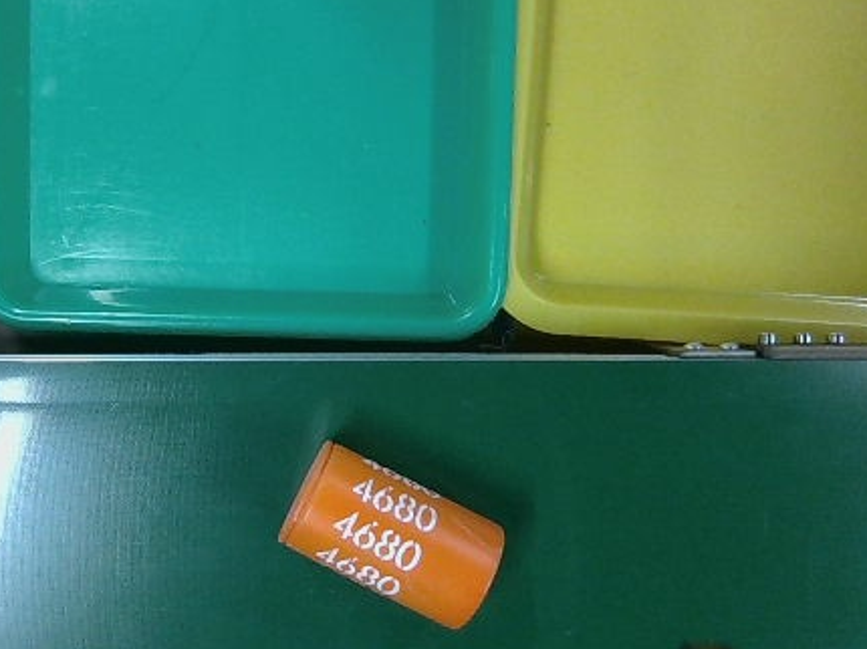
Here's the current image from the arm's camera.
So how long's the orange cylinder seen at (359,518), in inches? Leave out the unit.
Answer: 3.3
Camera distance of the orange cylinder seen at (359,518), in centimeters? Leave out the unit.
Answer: 37.6
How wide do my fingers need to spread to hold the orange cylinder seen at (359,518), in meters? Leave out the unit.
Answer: 0.047
